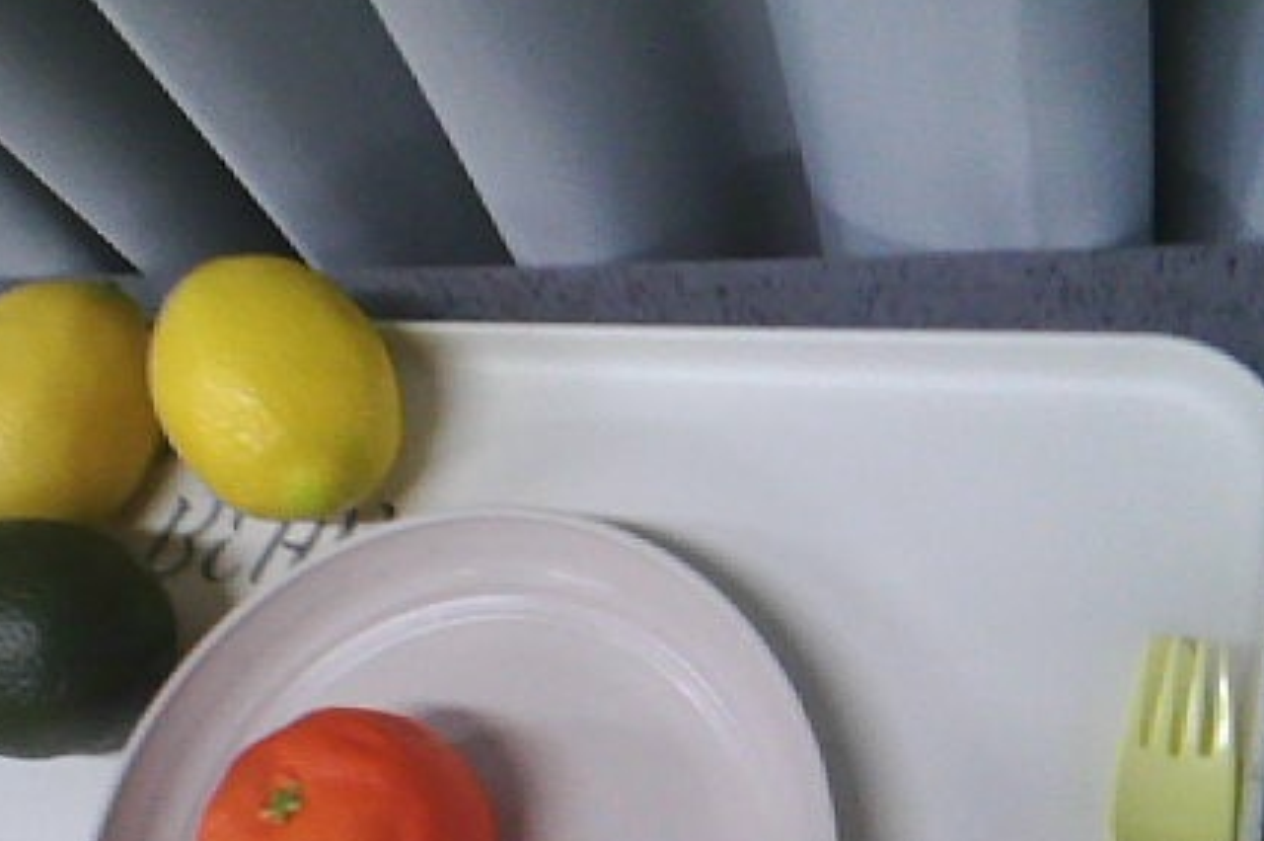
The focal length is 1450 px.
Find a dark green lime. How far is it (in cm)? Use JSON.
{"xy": [25, 638], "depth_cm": 37.4}
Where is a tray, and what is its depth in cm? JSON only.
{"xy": [957, 522], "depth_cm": 35.8}
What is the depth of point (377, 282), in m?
0.45
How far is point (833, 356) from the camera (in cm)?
38.1
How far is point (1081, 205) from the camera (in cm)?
36.7
